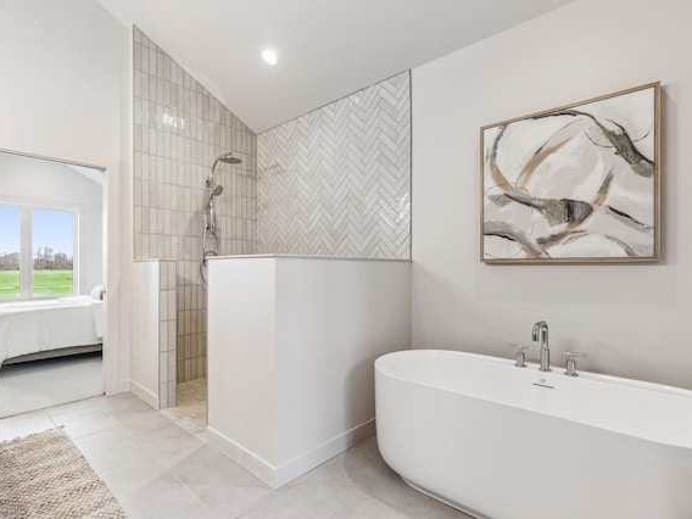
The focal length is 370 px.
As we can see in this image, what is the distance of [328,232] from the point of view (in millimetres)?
3416

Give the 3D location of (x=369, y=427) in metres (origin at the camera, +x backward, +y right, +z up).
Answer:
(-2.46, 0.16, -1.12)

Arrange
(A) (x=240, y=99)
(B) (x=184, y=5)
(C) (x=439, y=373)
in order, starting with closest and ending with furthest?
(C) (x=439, y=373) → (B) (x=184, y=5) → (A) (x=240, y=99)

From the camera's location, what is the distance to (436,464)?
1674 millimetres

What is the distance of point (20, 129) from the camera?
277 centimetres

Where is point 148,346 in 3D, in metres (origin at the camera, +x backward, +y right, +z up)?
(-3.09, -1.66, -0.73)

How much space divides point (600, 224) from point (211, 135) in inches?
137

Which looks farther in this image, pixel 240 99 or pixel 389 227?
pixel 240 99

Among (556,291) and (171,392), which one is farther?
(171,392)

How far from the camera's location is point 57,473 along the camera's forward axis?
6.52 ft

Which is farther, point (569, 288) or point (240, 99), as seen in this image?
point (240, 99)

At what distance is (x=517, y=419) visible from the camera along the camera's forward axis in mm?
1439

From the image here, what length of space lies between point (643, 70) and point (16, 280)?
23.9ft

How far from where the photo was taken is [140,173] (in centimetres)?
331

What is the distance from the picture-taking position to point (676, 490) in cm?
113

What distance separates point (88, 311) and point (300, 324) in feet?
11.3

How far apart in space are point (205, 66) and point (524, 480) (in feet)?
13.0

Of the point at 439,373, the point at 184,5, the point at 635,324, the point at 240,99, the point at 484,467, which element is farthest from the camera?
the point at 240,99

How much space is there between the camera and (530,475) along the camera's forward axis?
140cm

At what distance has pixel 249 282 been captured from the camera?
2.07m

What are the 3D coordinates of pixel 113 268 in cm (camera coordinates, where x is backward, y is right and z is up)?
(-326, -206, -8)

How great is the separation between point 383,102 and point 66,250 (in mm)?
5383

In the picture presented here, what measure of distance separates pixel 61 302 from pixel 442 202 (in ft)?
15.4
